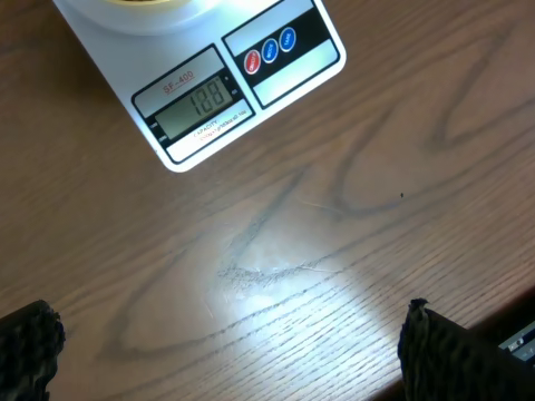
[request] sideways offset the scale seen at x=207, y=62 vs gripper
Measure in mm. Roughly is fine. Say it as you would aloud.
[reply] left by eighteen millimetres
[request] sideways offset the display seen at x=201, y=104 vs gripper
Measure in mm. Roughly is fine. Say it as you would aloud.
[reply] left by twenty-three millimetres
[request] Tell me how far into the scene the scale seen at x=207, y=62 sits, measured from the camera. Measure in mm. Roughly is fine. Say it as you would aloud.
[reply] two hundred forty-two millimetres
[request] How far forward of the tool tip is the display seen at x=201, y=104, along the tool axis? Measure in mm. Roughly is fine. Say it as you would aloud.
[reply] one hundred eighty-two millimetres
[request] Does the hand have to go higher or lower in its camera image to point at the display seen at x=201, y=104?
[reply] up
